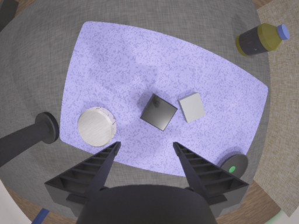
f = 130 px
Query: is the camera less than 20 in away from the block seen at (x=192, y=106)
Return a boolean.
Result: true
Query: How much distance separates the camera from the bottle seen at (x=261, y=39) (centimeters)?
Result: 15.0 cm or so.
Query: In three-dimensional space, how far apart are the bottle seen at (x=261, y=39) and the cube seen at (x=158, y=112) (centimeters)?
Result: roughly 26.2 cm
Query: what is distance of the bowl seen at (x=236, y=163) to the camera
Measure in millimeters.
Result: Roughly 296 mm.
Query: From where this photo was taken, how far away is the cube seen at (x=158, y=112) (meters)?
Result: Around 0.218 m.
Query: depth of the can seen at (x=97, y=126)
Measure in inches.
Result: The camera is 9.3 in from the can seen at (x=97, y=126).
